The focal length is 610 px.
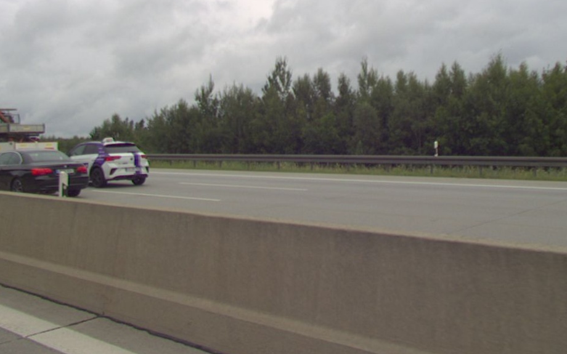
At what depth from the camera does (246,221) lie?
1190 cm

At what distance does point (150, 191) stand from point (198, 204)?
1233 mm

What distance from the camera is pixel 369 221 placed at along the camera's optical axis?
448 inches

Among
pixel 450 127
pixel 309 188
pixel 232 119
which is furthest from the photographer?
pixel 232 119

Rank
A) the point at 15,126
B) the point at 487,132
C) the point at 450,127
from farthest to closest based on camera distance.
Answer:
the point at 450,127 → the point at 487,132 → the point at 15,126

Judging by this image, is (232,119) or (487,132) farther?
(232,119)

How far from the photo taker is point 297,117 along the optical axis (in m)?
74.2

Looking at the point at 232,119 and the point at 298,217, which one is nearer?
the point at 298,217

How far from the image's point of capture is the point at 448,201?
14607mm

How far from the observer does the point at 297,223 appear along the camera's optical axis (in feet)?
37.7

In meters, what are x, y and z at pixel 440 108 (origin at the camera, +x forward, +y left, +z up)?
(64.37, -16.77, 7.10)

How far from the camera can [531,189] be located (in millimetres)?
17162

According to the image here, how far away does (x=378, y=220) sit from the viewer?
11.4m

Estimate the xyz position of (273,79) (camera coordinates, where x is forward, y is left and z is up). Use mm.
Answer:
(79112, 1237, 12239)

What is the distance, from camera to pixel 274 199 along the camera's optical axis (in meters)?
16.1

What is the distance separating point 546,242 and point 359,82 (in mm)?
64043

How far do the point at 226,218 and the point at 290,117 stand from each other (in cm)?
6252

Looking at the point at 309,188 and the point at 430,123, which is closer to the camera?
the point at 309,188

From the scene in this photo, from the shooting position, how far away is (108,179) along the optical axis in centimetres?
1413

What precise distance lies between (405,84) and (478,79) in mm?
7736

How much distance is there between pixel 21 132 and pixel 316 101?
4625 cm

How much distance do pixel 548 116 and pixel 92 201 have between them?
166 feet

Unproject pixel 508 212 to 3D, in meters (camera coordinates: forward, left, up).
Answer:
(12.19, -4.51, -0.69)
